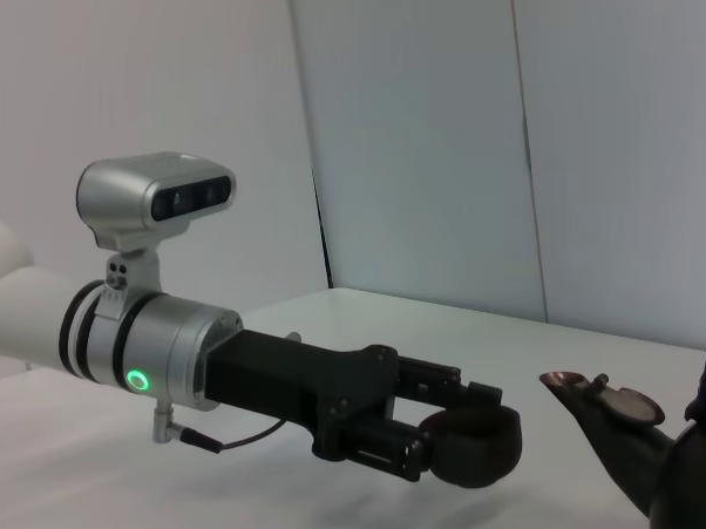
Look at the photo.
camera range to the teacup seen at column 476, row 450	12.7 in
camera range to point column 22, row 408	26.3 in
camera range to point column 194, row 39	33.7 in
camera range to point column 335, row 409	12.8 in
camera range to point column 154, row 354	14.2 in
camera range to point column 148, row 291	15.1 in
